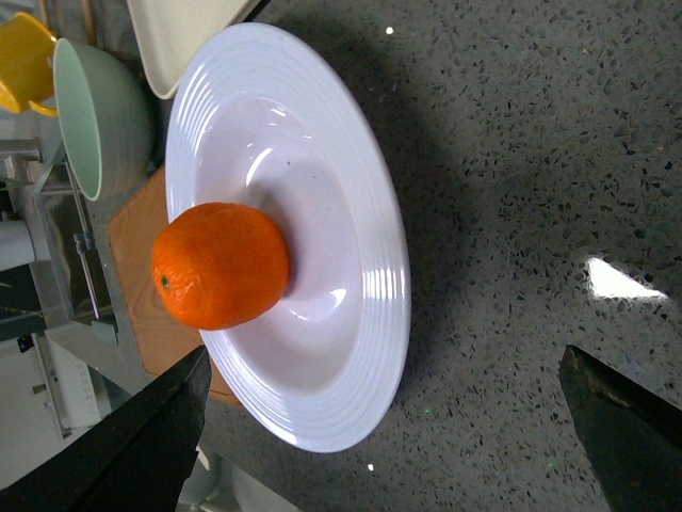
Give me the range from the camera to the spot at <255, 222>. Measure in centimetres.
22.9
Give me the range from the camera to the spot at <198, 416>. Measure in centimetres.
9.4
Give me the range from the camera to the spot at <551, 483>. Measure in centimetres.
15.7
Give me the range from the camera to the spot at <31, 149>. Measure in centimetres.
83.9
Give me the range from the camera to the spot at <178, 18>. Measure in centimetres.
28.9
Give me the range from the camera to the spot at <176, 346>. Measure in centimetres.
43.8
